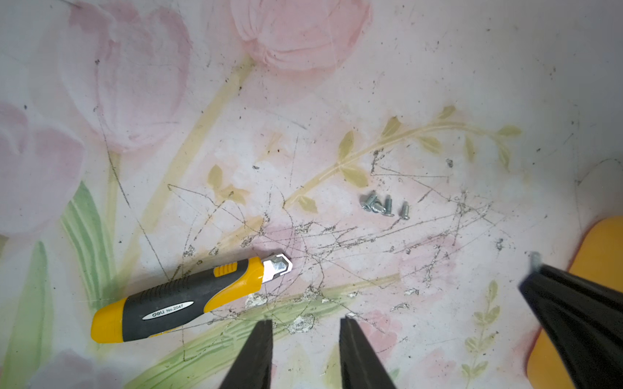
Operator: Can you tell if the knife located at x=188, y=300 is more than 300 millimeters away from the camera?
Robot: nope
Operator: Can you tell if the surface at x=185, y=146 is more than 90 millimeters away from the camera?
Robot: yep
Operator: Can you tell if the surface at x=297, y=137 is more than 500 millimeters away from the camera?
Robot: nope
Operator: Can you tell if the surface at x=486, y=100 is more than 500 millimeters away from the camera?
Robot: nope
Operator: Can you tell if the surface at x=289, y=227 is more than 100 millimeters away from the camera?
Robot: yep
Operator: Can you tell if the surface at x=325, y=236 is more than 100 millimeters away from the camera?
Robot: yep
